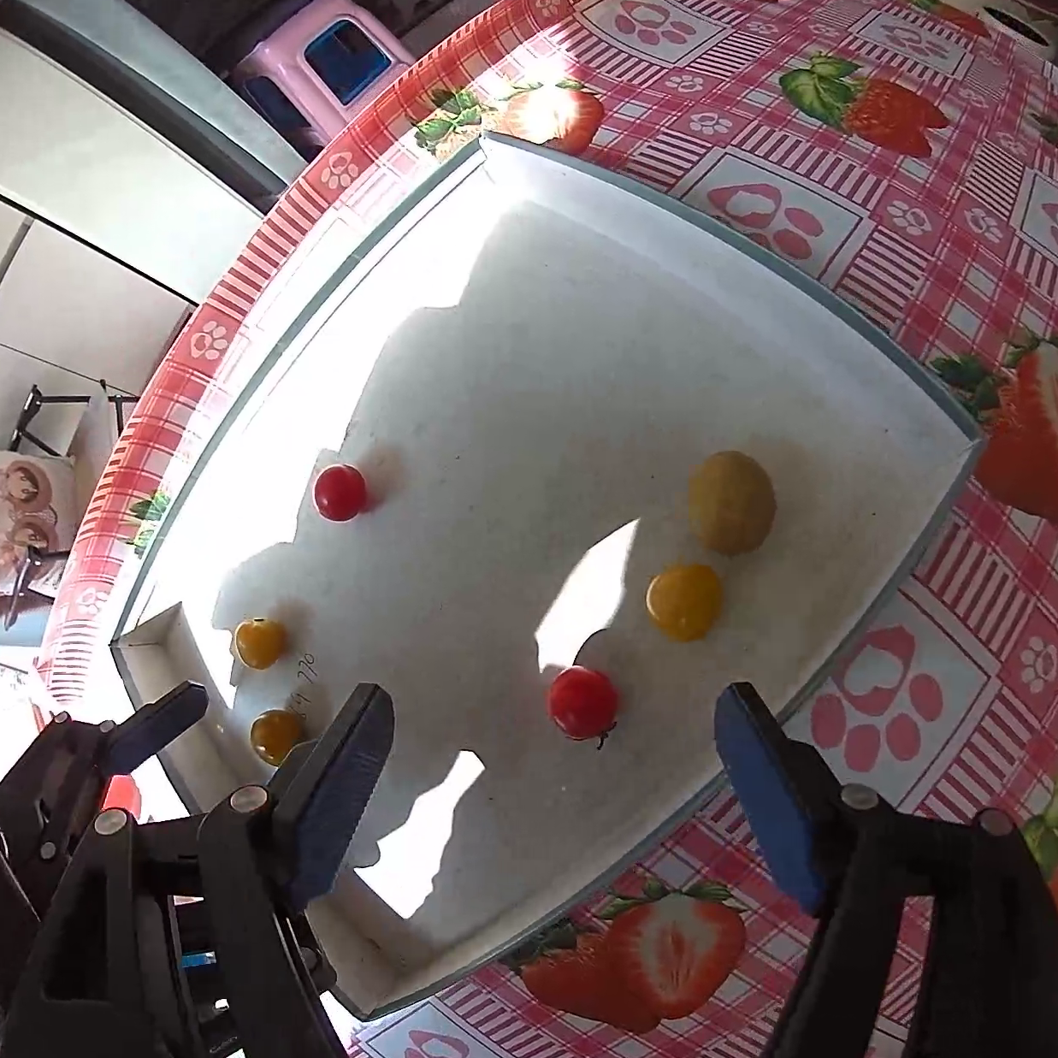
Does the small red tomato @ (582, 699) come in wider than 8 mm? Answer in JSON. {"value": true}
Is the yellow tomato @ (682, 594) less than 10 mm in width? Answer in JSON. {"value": false}
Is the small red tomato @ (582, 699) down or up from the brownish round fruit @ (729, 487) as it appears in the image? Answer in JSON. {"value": "down"}
